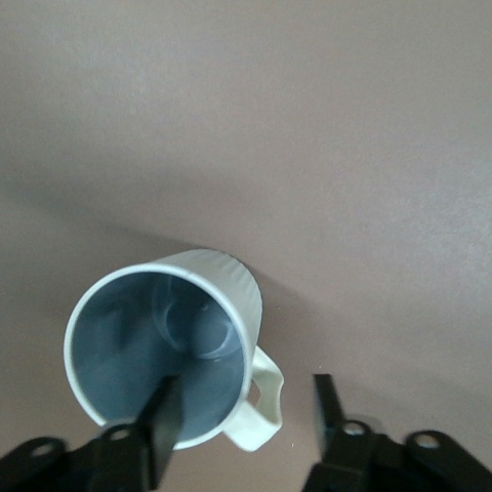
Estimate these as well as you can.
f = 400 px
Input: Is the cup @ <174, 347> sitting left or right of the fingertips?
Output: Left
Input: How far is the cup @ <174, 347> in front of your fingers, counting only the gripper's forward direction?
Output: 0.081 meters
